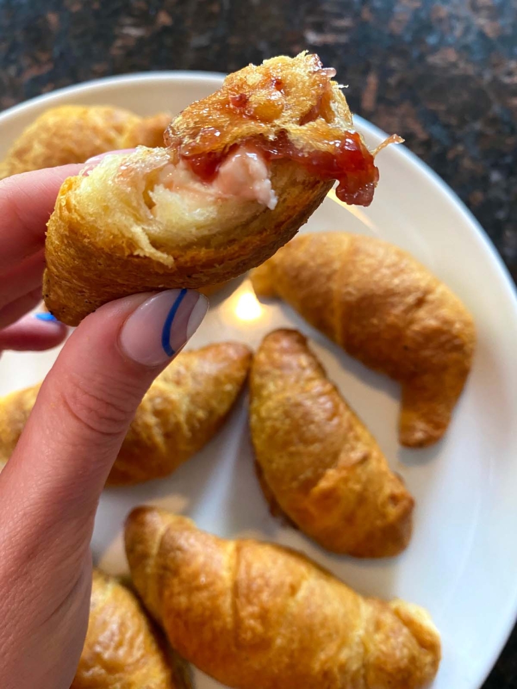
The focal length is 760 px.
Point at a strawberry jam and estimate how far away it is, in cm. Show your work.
Position in the image: (318, 163)
Edges: (180, 152), (377, 170)
Size in the image = √((377 - 180)² + (170 - 152)²) = 198 px
Physical size ≈ 4.7 cm
Distance from the camera = focal length × physical size / size in the image = 760 × 4.7 / 198 = 18.0 cm
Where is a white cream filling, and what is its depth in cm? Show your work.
Position in the image: (225, 183)
Edges: (150, 191), (269, 178)
Size in the image = √((269 - 150)² + (191 - 178)²) = 120 px
Physical size ≈ 2.8 cm
Distance from the camera = focal length × physical size / size in the image = 760 × 2.8 / 120 = 17.7 cm
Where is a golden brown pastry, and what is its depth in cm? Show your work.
Position in the image: (209, 190)
Edges: (43, 284), (346, 108)
Size in the image = √((346 - 43)² + (284 - 108)²) = 350 px
Physical size ≈ 8.4 cm
Distance from the camera = focal length × physical size / size in the image = 760 × 8.4 / 350 = 18.2 cm
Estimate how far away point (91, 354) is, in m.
0.218
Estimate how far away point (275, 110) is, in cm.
18.3
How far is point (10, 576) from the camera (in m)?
0.216
